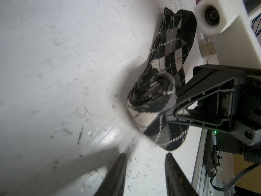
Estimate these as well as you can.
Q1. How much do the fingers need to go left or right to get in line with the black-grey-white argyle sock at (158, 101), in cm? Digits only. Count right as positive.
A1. +1.2

